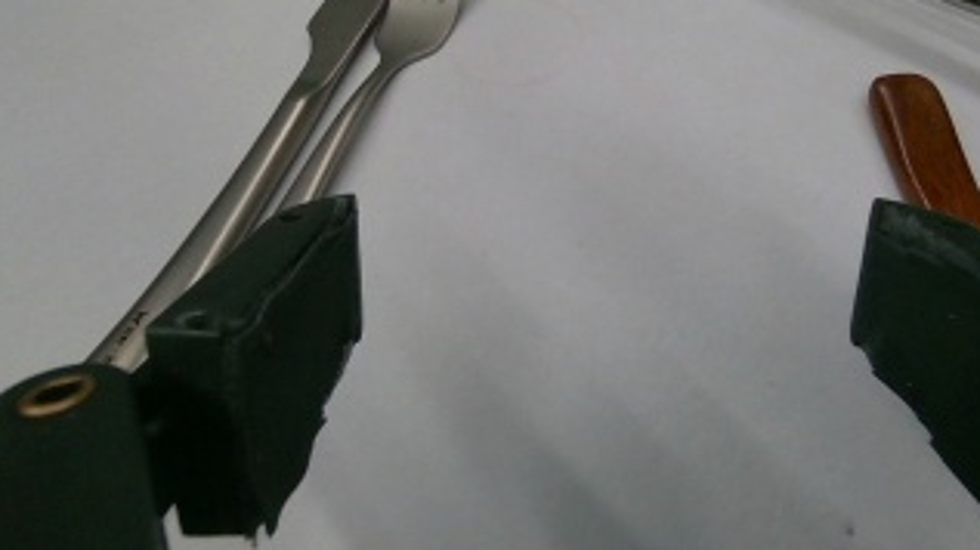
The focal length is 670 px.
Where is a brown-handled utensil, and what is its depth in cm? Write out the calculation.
Position in the image: (922, 143)
Opposite edges: (898, 172), (964, 145)
Span in pixels = sqrt((964 - 898)^2 + (172 - 145)^2) = 71 px
Physical span: about 1.6 cm
Distance = focal length * physical span / span in pixels = 670 * 1.6 / 71 = 15.1 cm
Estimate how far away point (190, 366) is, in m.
0.061
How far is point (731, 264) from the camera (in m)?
0.146
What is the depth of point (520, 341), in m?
0.140
